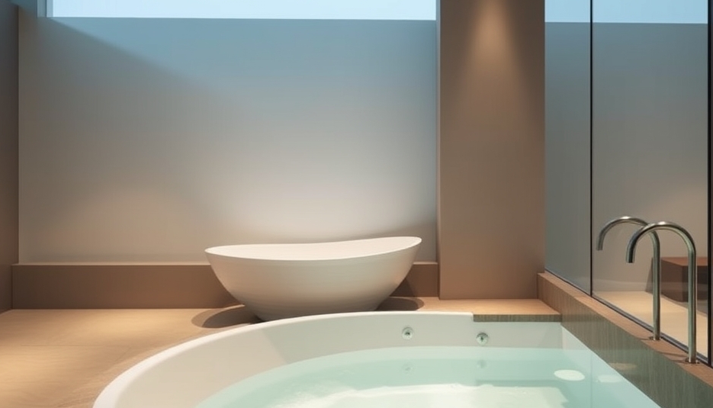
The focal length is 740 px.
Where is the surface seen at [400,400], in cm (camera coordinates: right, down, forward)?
(19, 82, 309)

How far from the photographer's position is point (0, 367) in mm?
3231

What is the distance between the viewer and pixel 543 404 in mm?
2988

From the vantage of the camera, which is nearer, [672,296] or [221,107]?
[672,296]

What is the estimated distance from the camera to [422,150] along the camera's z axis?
15.0ft

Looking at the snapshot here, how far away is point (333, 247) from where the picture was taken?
4.45m

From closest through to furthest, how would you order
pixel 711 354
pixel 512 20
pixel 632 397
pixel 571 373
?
pixel 711 354 < pixel 632 397 < pixel 571 373 < pixel 512 20

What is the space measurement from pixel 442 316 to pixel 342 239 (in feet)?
3.54

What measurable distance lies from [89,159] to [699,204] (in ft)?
11.9

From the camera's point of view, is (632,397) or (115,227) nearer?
(632,397)

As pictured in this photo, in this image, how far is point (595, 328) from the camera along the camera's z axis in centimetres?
316

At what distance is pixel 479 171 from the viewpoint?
13.6 feet

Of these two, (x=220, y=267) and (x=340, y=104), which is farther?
(x=340, y=104)

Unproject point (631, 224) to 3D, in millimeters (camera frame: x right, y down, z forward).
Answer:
(1203, 91, 3148)

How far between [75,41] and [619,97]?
3.29 metres

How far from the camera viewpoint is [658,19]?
2.69 meters

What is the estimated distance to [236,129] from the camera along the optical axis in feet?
15.2

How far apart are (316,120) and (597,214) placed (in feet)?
6.21

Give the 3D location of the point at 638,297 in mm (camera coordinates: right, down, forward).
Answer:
(1129, 374, 2890)

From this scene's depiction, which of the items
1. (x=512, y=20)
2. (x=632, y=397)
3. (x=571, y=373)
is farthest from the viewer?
(x=512, y=20)

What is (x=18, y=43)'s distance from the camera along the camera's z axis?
4651 mm

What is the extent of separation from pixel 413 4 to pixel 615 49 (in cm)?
186

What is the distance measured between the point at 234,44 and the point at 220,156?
700 mm
